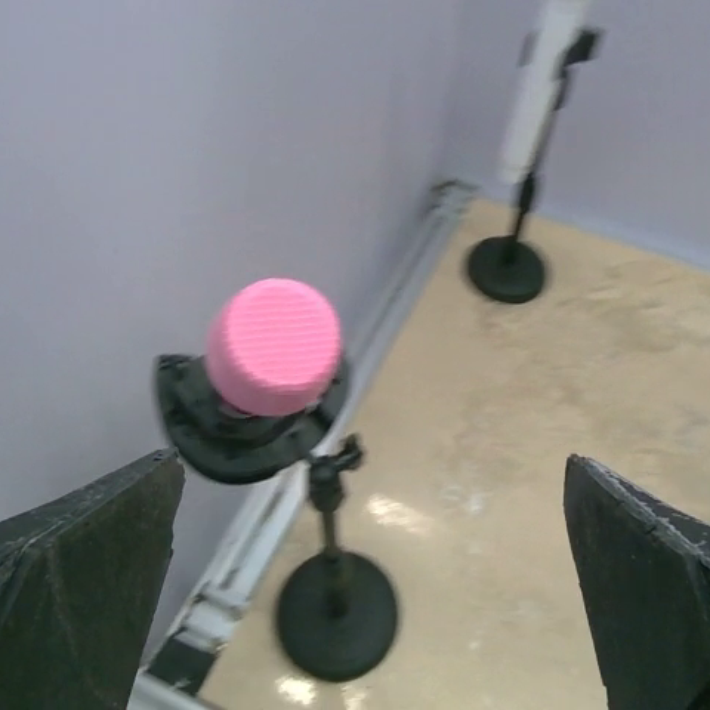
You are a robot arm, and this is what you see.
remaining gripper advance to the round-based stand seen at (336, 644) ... 10 cm
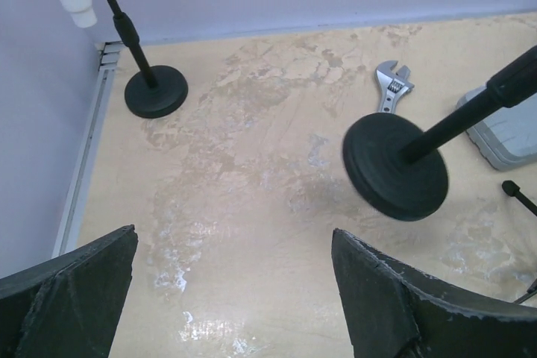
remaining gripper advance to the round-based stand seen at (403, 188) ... 10 cm
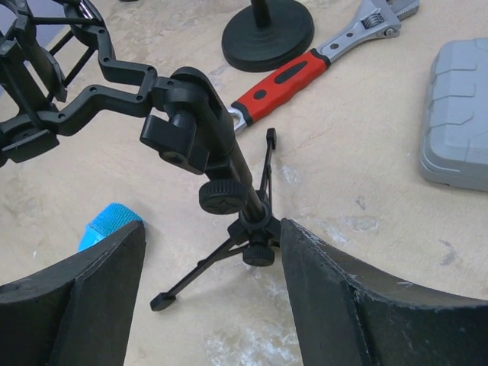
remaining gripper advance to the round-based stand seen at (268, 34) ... 30 cm
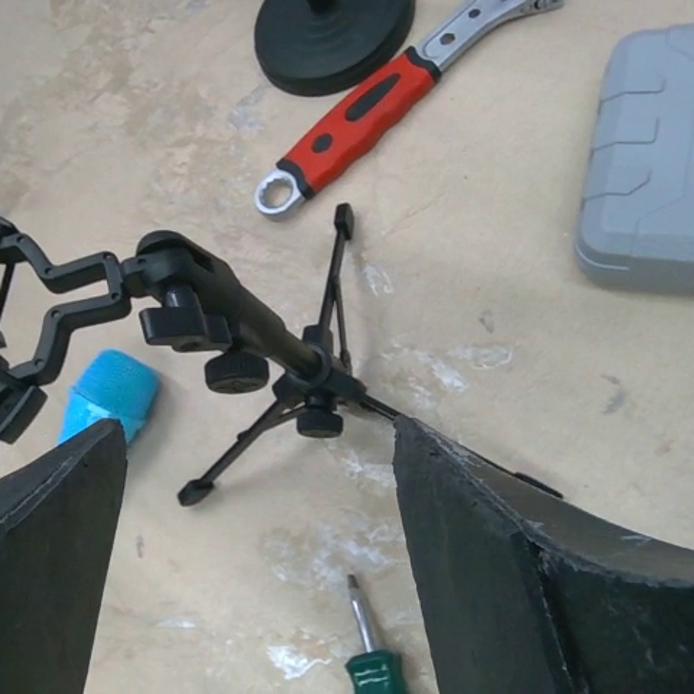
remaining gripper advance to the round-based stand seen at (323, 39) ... 34 cm
